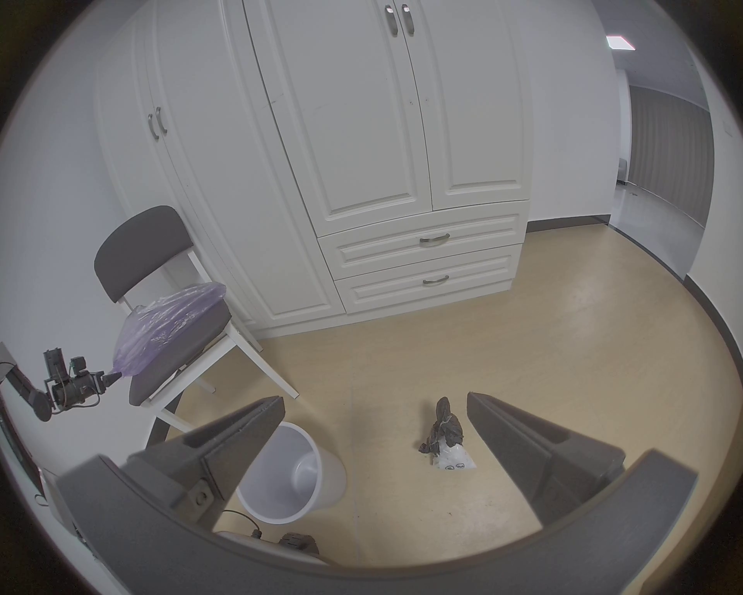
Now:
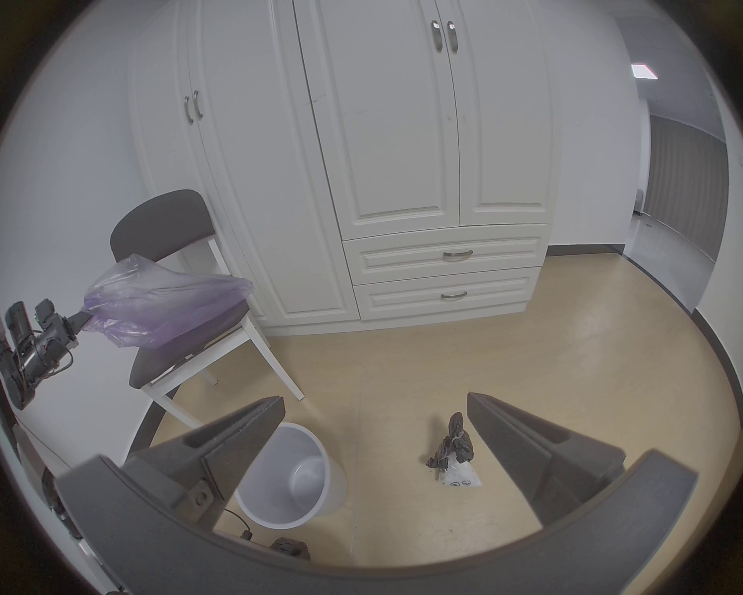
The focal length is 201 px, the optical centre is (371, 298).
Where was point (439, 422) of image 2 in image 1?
[429, 407]
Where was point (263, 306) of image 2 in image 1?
[250, 310]
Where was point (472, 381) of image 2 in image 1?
[462, 365]
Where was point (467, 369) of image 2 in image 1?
[455, 352]
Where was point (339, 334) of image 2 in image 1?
[327, 329]
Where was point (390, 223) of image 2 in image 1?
[362, 215]
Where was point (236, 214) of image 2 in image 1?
[211, 223]
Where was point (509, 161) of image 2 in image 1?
[478, 140]
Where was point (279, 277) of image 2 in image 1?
[261, 280]
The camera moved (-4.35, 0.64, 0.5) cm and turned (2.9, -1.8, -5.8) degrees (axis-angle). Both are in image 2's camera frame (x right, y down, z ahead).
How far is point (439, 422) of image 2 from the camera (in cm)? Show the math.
In image 1: (429, 407)
Lens distortion: too large to triangulate
Depth by eye: about 54.9 cm
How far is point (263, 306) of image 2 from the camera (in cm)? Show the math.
In image 1: (250, 310)
Lens distortion: too large to triangulate
Depth by eye: about 84.8 cm
